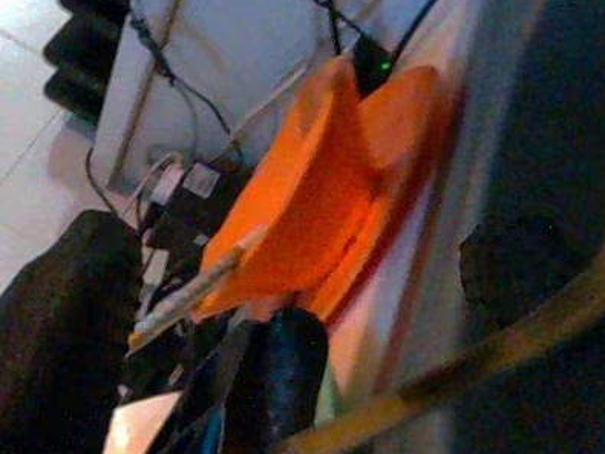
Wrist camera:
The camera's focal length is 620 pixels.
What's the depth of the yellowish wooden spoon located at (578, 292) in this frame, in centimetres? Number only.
7.2
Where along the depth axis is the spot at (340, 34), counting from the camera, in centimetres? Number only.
51.2
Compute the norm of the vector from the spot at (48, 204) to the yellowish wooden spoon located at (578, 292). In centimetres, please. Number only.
88.1
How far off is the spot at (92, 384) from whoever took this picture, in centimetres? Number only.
7.3
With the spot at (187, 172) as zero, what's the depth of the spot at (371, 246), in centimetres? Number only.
-39.9
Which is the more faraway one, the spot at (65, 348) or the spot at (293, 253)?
spot at (293, 253)
